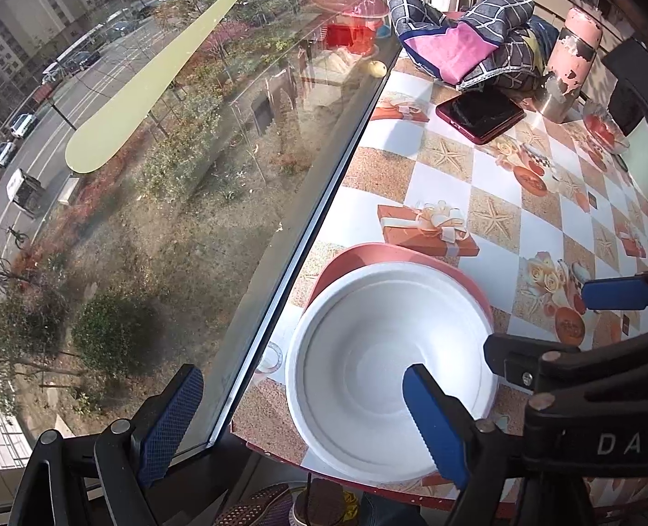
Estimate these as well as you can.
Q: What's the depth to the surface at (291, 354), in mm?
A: 159 mm
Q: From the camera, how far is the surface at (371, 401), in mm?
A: 191 mm
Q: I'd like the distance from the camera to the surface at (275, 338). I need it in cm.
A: 23 cm
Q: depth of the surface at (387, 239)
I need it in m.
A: 0.26 m
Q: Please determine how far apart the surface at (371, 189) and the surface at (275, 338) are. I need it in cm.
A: 17 cm
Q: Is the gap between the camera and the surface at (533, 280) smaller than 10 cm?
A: No
